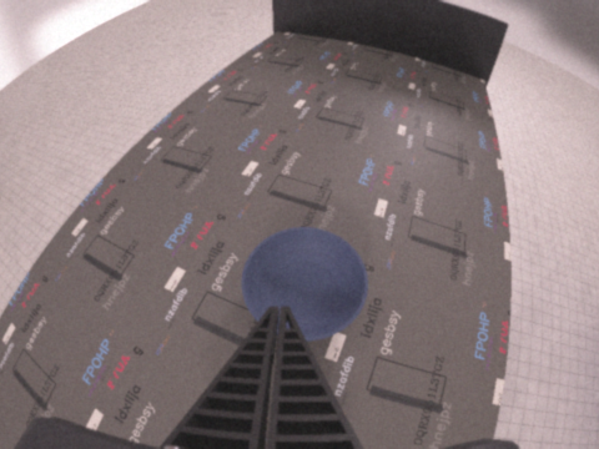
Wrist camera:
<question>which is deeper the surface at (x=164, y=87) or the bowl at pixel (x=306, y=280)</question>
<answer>surface at (x=164, y=87)</answer>
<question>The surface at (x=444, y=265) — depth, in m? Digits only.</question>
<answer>0.31</answer>
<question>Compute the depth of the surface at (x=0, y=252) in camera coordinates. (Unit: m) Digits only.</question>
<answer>0.97</answer>
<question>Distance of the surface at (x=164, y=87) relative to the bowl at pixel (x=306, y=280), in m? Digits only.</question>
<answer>1.92</answer>
